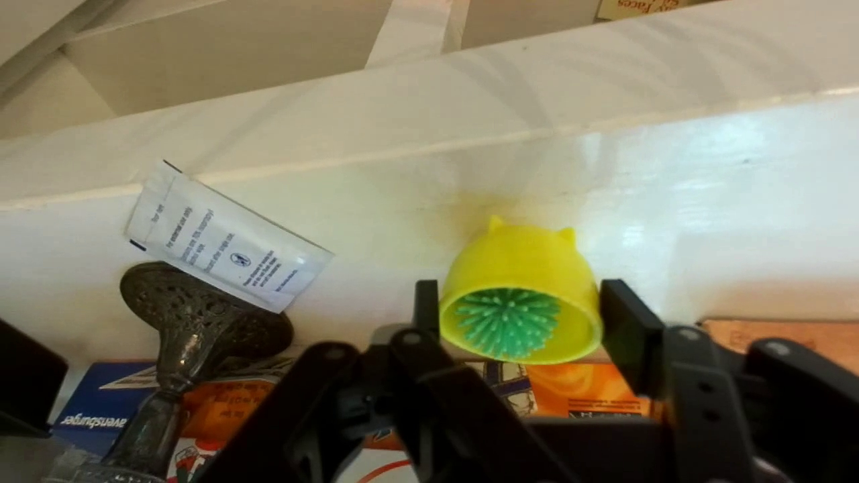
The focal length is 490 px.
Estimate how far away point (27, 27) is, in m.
0.554
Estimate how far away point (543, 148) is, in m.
0.156
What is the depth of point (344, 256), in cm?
21.4
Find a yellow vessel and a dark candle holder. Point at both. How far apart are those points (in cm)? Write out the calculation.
Yellow vessel: at (523, 258), depth ≈ 14.9 cm
Dark candle holder: at (171, 376), depth ≈ 23.8 cm
Offset in the image plane ≈ 16.5 cm
Depth offset = 23.8 − 14.9 = 8.9 cm
Straight-line distance = √(offset in the image plane² + depth offset²) = √(16.5² + 8.9²) = 18.7 cm
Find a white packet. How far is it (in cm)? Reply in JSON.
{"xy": [227, 234], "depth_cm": 20.9}
